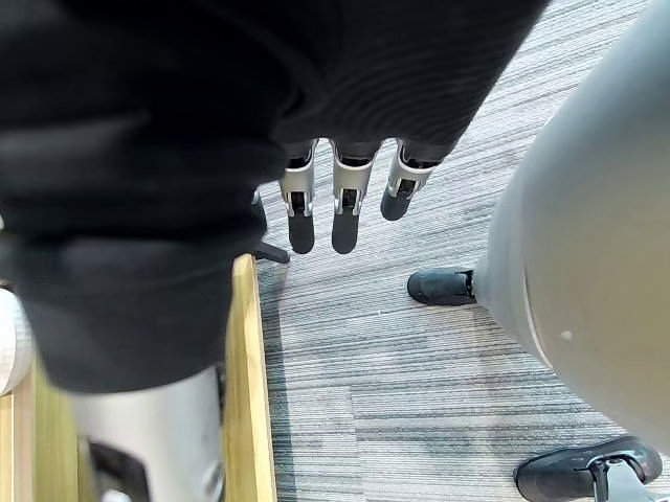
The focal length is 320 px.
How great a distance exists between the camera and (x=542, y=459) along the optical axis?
0.451 metres

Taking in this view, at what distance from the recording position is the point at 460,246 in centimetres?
54.1

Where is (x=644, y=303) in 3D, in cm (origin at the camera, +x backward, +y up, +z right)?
(-9.8, -1.3, 10.0)

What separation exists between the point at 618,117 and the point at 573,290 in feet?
0.199

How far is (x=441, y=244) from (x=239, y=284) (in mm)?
375

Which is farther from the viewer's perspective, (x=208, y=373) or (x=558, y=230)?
(x=558, y=230)

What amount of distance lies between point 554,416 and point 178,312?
0.575 meters

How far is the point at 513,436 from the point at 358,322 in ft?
0.965

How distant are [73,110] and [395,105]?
66mm

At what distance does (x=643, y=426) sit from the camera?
0.392ft

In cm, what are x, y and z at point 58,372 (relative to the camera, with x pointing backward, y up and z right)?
(-7.1, -2.5, -6.1)

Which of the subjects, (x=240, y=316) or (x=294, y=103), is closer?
(x=294, y=103)

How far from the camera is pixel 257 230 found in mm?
77

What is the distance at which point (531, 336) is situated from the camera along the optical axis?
152mm

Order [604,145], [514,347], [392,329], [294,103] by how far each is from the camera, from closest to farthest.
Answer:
[294,103] → [604,145] → [514,347] → [392,329]

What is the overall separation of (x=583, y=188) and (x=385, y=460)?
1.874 feet

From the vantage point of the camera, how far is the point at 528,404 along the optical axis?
0.474m

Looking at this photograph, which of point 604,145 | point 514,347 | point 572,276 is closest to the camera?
point 604,145

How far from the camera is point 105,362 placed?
7.0 cm

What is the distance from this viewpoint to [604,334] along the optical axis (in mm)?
114

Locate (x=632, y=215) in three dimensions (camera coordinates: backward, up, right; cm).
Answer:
(-9.5, 1.4, 9.3)

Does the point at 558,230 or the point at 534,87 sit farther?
the point at 534,87

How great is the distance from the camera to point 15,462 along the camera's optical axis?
25.2 centimetres
